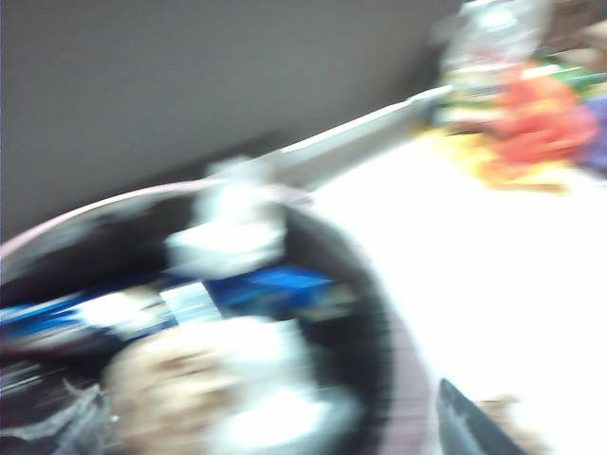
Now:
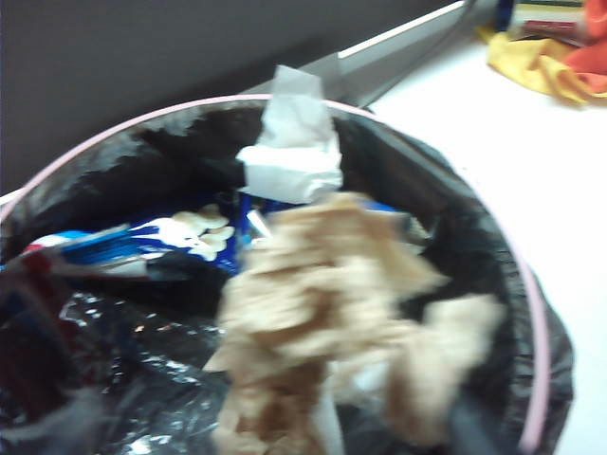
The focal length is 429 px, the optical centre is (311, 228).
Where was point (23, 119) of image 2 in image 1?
out of view
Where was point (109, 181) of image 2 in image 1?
[63, 259]
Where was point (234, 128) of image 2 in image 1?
[179, 213]
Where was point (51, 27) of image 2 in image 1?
[26, 123]
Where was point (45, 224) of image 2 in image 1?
[1, 298]
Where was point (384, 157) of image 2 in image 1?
[308, 236]
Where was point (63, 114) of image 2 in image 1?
[30, 199]
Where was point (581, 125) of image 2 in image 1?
[510, 207]
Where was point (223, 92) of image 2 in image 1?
[186, 178]
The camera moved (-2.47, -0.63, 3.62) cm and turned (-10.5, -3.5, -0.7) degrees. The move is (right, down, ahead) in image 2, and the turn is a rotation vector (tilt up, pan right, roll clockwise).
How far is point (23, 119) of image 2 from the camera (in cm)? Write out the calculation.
Match in image 1: out of view, so can't triangulate
Depth ≈ 46.8 cm
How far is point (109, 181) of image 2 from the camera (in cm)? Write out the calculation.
Match in image 1: (63, 259)
Lens distortion: small
Corrected for the turn = (63, 259) rotated by (10.5, 3.5, 0.7) degrees = (96, 178)
Parallax in x = 96 - 109 = -13 px
Pixels from centre = 96 - 311 = -215 px
Depth = (focal length * move right - pixels from centre * move ahead) / parallax = (429 * (-2.47) - (-215) * 3.62) / (-13) = (-1059.63 - (-778.3)) / (-13) = -281.33 / (-13) = 21.6 cm
